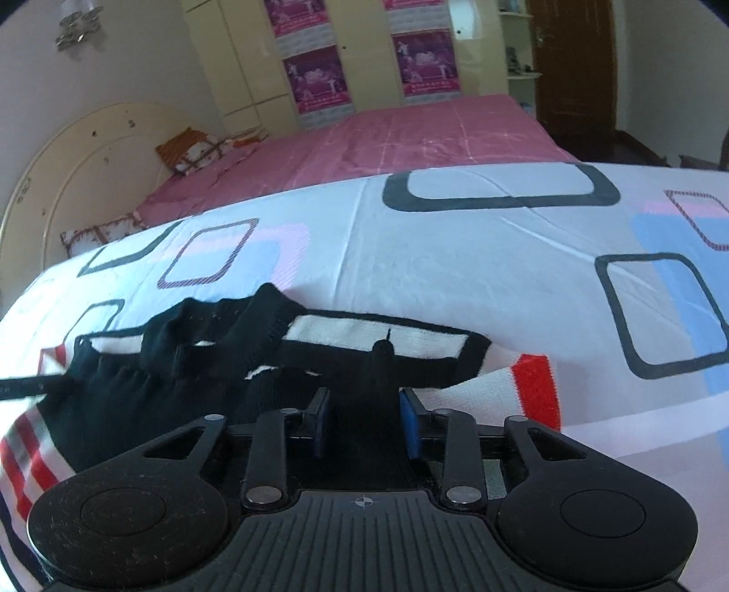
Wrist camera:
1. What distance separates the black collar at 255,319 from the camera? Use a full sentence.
From where the picture was taken, the black collar at 255,319 is about 234 millimeters away.
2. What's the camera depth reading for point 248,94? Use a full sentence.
The z-distance from the camera to point 248,94 is 1935 millimeters.
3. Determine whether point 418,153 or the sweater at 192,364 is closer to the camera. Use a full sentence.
Of point 418,153 and the sweater at 192,364, the camera is closer to the sweater at 192,364.
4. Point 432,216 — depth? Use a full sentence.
The camera depth at point 432,216 is 291 millimeters.
